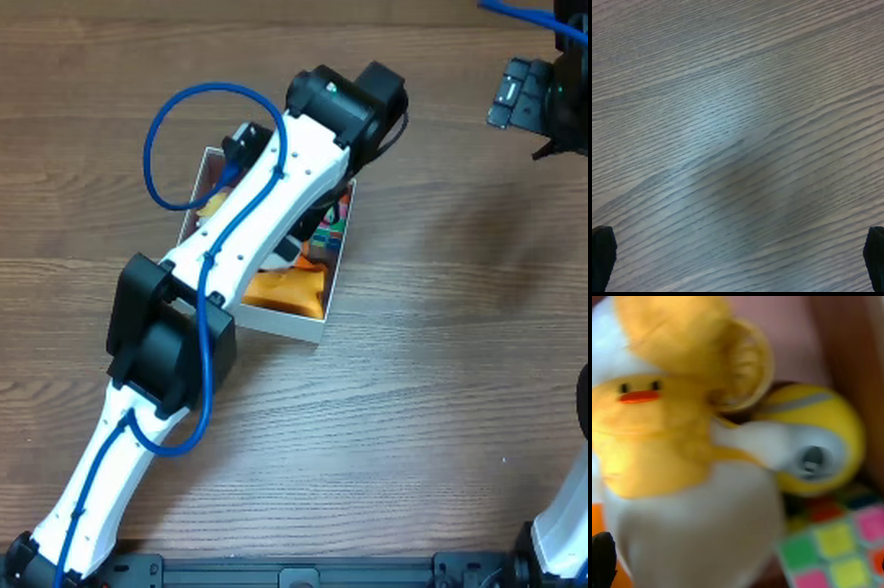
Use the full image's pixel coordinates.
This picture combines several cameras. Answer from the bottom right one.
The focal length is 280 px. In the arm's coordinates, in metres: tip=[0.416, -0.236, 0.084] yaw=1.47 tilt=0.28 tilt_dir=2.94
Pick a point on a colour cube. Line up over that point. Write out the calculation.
Colour cube: at (844, 550)
Spot straight below the gripper: (748, 534)
Gap right in the picture ≈ 0.045 m
Gap up in the picture ≈ -0.019 m
Picture right, in the arm's axes = (cos(yaw), sin(yaw)) = (cos(1.47), sin(1.47)) = (0.101, 0.995)
Picture up, in the arm's axes = (-sin(yaw), cos(yaw)) = (-0.995, 0.101)
Move = gap right * picture right + gap up * picture up = 0.045 * (0.101, 0.995) + (-0.019) * (-0.995, 0.101) = (0.023, 0.043) m
Goal = tip + move = (0.416, -0.236) + (0.023, 0.043) = (0.439, -0.193) m
Length of the move = sqrt(0.023^2 + 0.043^2) = 0.049 m
Lined up before the move (within 0.02 m)? 0.049 >= 0.02, so no
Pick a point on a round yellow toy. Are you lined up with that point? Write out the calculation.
Round yellow toy: at (827, 431)
Spot straight below the gripper: (748, 534)
Gap right in the picture ≈ 0.035 m
Gap up in the picture ≈ 0.037 m
Picture right, in the arm's axes = (cos(yaw), sin(yaw)) = (cos(1.47), sin(1.47)) = (0.101, 0.995)
Picture up, in the arm's axes = (-sin(yaw), cos(yaw)) = (-0.995, 0.101)
Move = gap right * picture right + gap up * picture up = 0.035 * (0.101, 0.995) + 0.037 * (-0.995, 0.101) = (-0.033, 0.039) m
Goal = tip + move = (0.416, -0.236) + (-0.033, 0.039) = (0.383, -0.197) m
Length of the move = sqrt((-0.033)^2 + 0.039^2) = 0.051 m
Lined up (within 0.02 m)? 0.051 >= 0.02, so no
